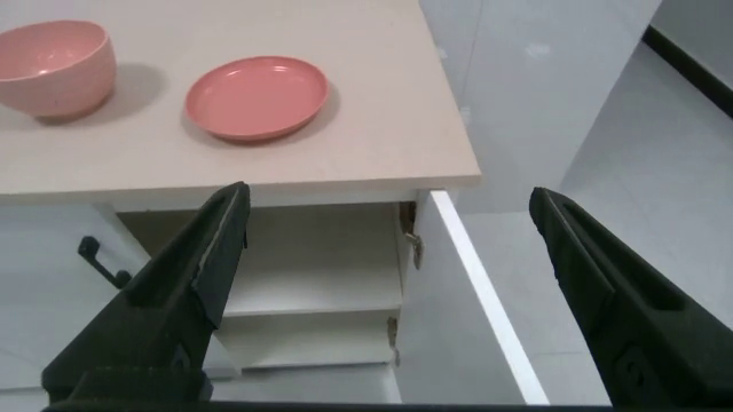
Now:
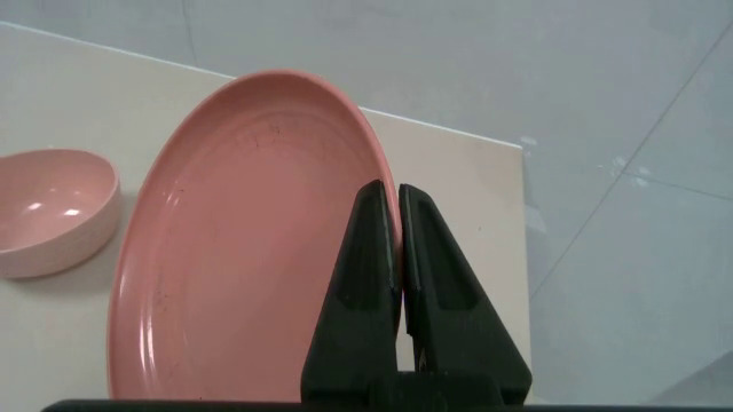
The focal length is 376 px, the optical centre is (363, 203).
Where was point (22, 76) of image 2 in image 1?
out of view
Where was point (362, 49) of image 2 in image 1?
out of view
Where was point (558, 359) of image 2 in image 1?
[494, 154]
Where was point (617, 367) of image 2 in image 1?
[538, 143]
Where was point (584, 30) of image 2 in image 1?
out of view
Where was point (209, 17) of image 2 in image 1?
out of view
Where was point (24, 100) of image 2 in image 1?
out of view
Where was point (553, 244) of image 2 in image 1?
[461, 41]
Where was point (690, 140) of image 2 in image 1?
out of view
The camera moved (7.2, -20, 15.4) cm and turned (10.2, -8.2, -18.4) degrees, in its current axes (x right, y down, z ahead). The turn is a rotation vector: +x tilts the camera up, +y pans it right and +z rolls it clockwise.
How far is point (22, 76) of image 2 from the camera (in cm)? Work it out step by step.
Same point in image 1: out of view, so can't triangulate
Depth by eye ≈ 64.9 cm
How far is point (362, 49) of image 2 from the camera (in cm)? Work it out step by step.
Same point in image 1: out of view, so can't triangulate
Depth by eye ≈ 60.3 cm
